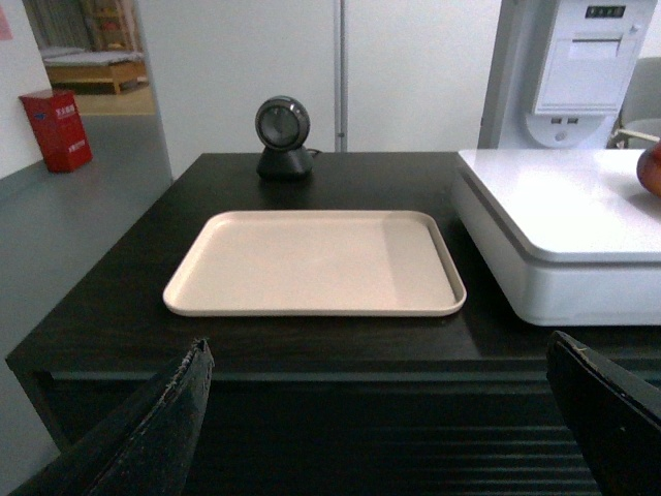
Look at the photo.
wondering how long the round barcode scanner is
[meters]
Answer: 0.134 metres
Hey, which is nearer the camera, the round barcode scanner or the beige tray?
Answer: The beige tray
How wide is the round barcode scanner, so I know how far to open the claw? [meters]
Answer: 0.079 metres
